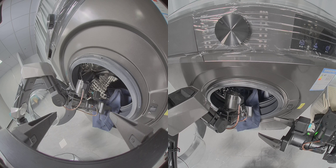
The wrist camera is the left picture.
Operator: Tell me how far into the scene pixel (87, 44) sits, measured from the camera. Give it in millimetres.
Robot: Approximately 119 mm.
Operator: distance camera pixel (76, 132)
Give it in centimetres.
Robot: Approximately 52.3 cm.
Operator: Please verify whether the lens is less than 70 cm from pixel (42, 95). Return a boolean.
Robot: True
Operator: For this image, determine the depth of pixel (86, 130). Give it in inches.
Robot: Approximately 20.4 in.
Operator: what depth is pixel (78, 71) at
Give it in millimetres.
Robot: Approximately 293 mm.
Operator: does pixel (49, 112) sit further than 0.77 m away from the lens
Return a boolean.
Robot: False
